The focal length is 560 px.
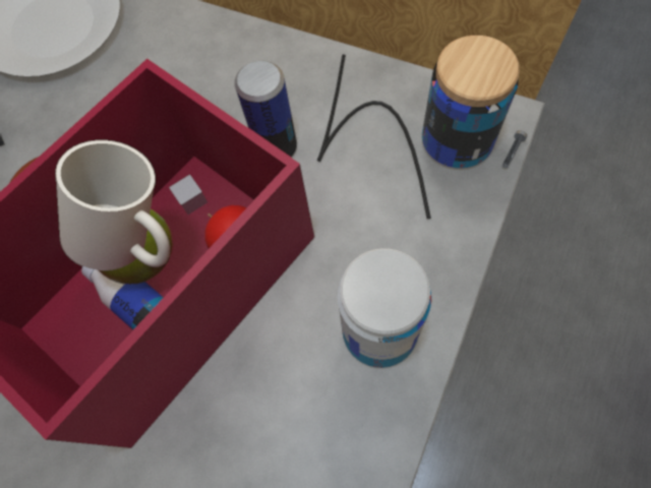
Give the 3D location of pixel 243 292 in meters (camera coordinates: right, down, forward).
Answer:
(-0.084, 0.050, 0.572)

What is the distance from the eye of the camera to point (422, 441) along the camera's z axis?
562mm

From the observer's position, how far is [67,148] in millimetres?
529

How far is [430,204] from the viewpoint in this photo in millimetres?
661

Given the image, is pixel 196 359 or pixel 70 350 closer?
pixel 196 359

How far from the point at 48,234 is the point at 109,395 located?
8.12 inches

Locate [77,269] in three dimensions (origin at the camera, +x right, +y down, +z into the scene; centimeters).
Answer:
(-28.9, 3.0, 65.0)

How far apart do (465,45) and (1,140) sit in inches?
23.19

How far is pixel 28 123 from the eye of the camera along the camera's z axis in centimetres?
74.3

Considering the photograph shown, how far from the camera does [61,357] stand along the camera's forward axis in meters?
0.616

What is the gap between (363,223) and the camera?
65.8 centimetres

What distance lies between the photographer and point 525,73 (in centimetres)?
108.8

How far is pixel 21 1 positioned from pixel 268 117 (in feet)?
1.616

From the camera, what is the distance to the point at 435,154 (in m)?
0.665

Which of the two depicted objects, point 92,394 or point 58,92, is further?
point 58,92

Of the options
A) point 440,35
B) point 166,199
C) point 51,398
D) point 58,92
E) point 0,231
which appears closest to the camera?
point 51,398

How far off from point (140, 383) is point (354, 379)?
21.7cm
